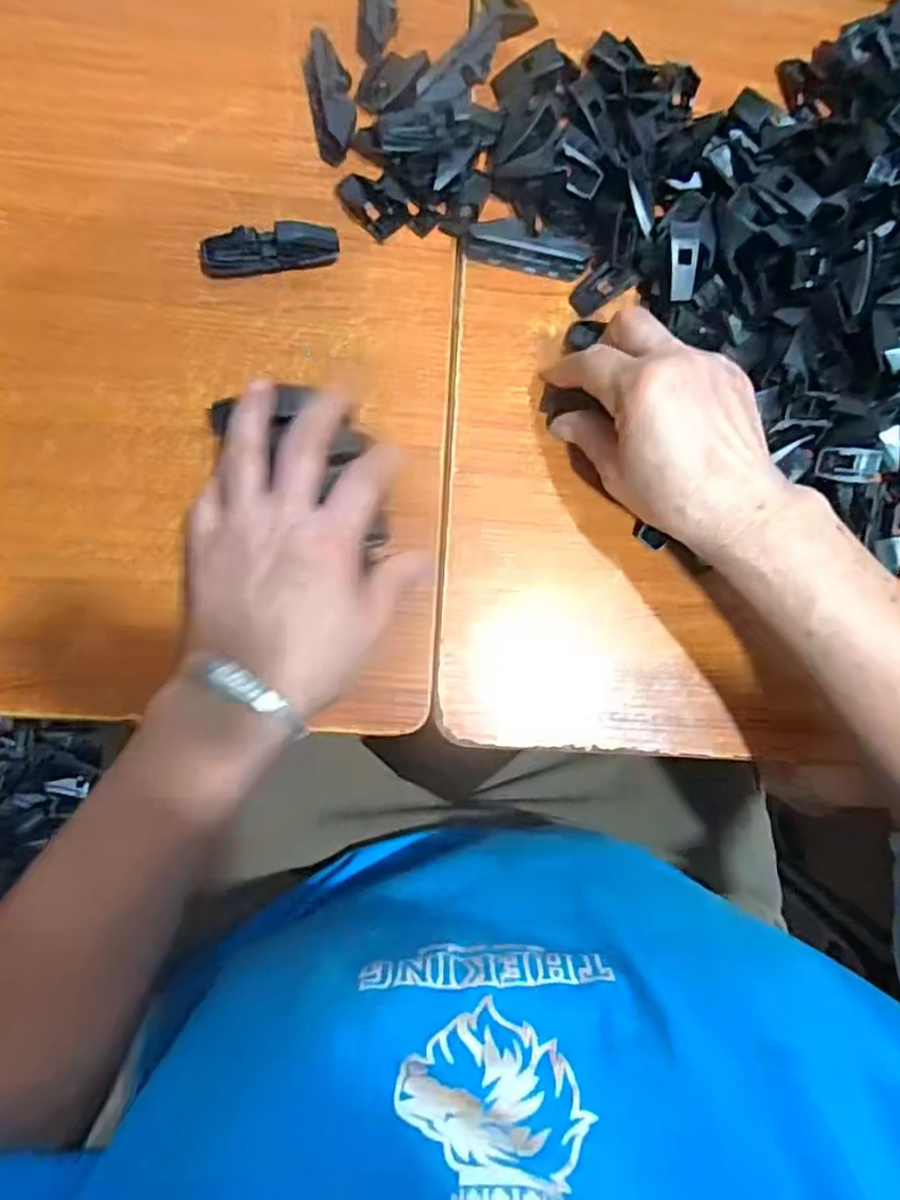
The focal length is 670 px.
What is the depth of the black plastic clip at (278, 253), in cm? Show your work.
Opposite edges: (198, 258), (339, 240)
True size ≈ 7.8 cm
Apparent size = √((339 - 198)² + (258 - 240)²) = 142 px
Distance from the camera = focal length · true size / apparent size = 670 · 7.8 / 142 = 36.8 cm
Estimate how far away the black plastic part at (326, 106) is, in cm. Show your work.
Opposite edges: (314, 28), (340, 164)
True size ≈ 7.9 cm
Apparent size = √((340 - 314)² + (164 - 28)²) = 138 px
Distance from the camera = focal length · true size / apparent size = 670 · 7.9 / 138 = 38.4 cm
